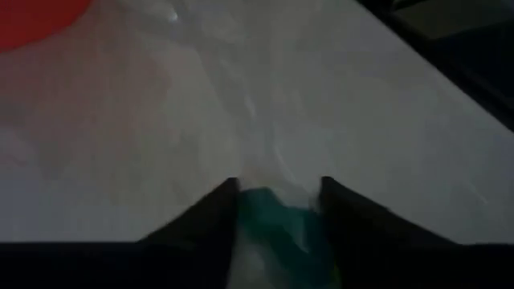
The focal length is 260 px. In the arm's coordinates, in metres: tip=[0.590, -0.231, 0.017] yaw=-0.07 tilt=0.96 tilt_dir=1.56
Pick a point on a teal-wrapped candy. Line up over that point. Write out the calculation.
Teal-wrapped candy: at (277, 221)
Spot straight below the gripper: (283, 192)
Gap right in the picture ≈ -0.002 m
Gap up in the picture ≈ -0.014 m
Picture right, in the arm's axes = (cos(yaw), sin(yaw)) = (cos(-0.07), sin(-0.07)) = (0.998, -0.070)
Picture up, in the arm's axes = (-sin(yaw), cos(yaw)) = (0.070, 0.998)
Move = gap right × picture right + gap up × picture up = -0.002 × (0.998, -0.070) + (-0.014) × (0.070, 0.998) = (-0.003, -0.014) m
Target = tip + move = (0.590, -0.231) + (-0.003, -0.014) = (0.587, -0.245) m
Distance to move = √((-0.003)² + (-0.014)²) = 0.014 m
Lined up already (within 0.02 m)? 0.014 < 0.02, so yes
